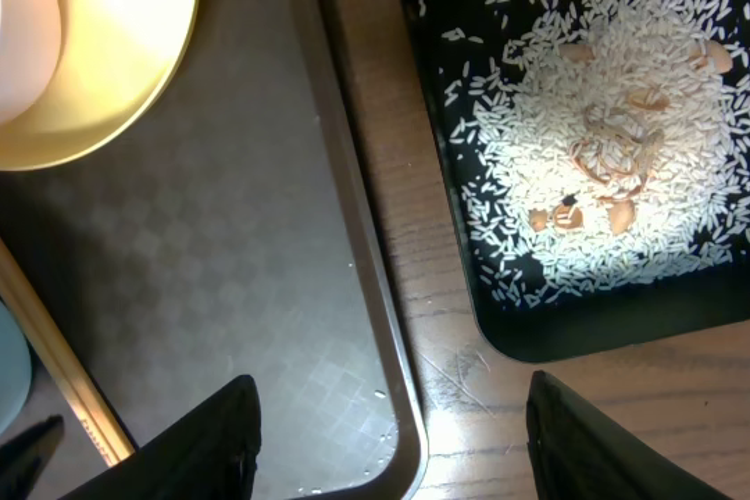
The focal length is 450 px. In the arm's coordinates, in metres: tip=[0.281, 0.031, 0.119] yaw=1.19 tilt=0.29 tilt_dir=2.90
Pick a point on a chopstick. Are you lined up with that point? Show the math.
Chopstick: pixel (81, 395)
Where the gripper would land: (397, 281)
Gap right in the image ≈ -0.169 m
Gap up in the image ≈ -0.065 m
Image right, in the arm's axes = (cos(yaw), sin(yaw)) = (cos(1.19), sin(1.19)) = (0.372, 0.928)
Image up, in the arm's axes = (-sin(yaw), cos(yaw)) = (-0.928, 0.372)
Move = gap right · image right + gap up · image up = -0.169 · (0.372, 0.928) + (-0.065) · (-0.928, 0.372) = (-0.003, -0.181) m
Target = tip + move = (0.281, 0.031) + (-0.003, -0.181) = (0.278, -0.150) m
Length of the move = √((-0.003)² + (-0.181)²) = 0.181 m
Lined up (within 0.02 m)? 0.181 ≥ 0.02, so no
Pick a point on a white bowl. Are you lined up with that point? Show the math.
White bowl: pixel (2, 32)
Where the gripper would land: (397, 281)
Gap right in the image ≈ -0.147 m
Gap up in the image ≈ 0.103 m
Image right, in the arm's axes = (cos(yaw), sin(yaw)) = (cos(1.19), sin(1.19)) = (0.372, 0.928)
Image up, in the arm's axes = (-sin(yaw), cos(yaw)) = (-0.928, 0.372)
Move = gap right · image right + gap up · image up = -0.147 · (0.372, 0.928) + 0.103 · (-0.928, 0.372) = (-0.150, -0.098) m
Target = tip + move = (0.281, 0.031) + (-0.150, -0.098) = (0.131, -0.067) m
Length of the move = √((-0.150)² + (-0.098)²) = 0.179 m
Lined up (within 0.02 m)? 0.179 ≥ 0.02, so no
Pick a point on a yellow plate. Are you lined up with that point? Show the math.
Yellow plate: pixel (125, 35)
Where the gripper would land: (397, 281)
Gap right in the image ≈ -0.126 m
Gap up in the image ≈ 0.115 m
Image right, in the arm's axes = (cos(yaw), sin(yaw)) = (cos(1.19), sin(1.19)) = (0.372, 0.928)
Image up, in the arm's axes = (-sin(yaw), cos(yaw)) = (-0.928, 0.372)
Move = gap right · image right + gap up · image up = -0.126 · (0.372, 0.928) + 0.115 · (-0.928, 0.372) = (-0.154, -0.074) m
Target = tip + move = (0.281, 0.031) + (-0.154, -0.074) = (0.127, -0.043) m
Length of the move = √((-0.154)² + (-0.074)²) = 0.171 m
Lined up (within 0.02 m)? 0.171 ≥ 0.02, so no
